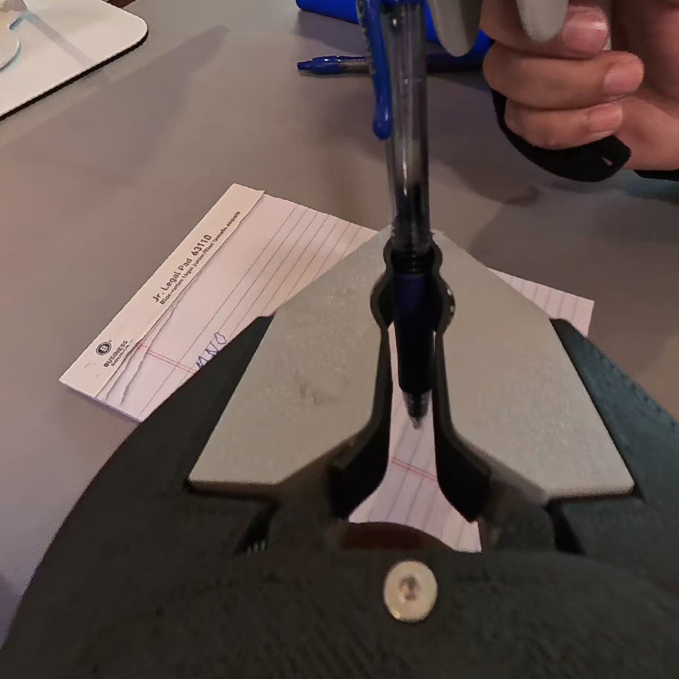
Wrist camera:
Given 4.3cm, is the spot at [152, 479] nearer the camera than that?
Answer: No.
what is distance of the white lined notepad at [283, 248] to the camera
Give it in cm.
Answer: Approx. 24.0cm.
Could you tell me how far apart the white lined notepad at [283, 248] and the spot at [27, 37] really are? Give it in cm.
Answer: Approx. 30.0cm.
